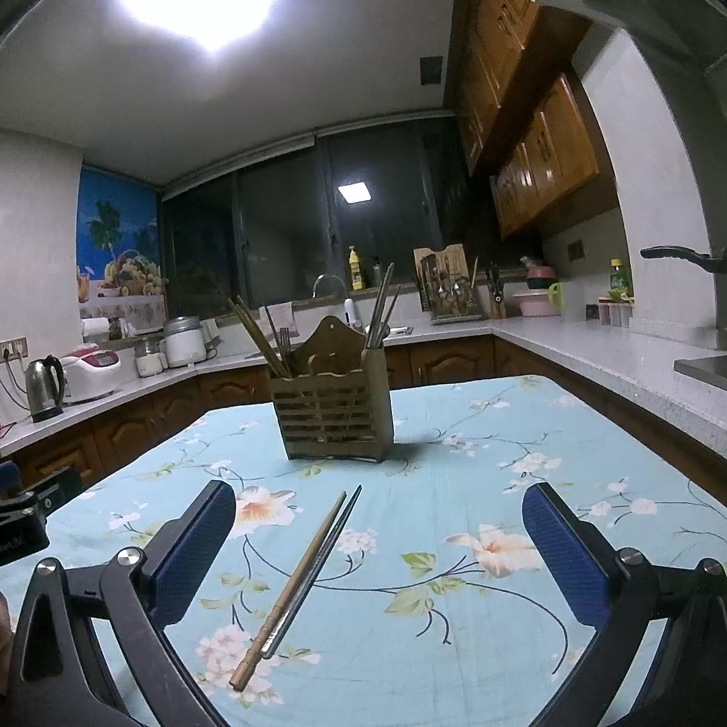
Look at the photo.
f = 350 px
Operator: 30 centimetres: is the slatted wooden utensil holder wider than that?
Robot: no
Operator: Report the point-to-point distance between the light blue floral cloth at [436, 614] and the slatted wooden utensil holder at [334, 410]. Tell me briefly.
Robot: Estimated: 29.0 centimetres.
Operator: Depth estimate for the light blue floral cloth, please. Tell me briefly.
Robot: 17.8 centimetres from the camera.
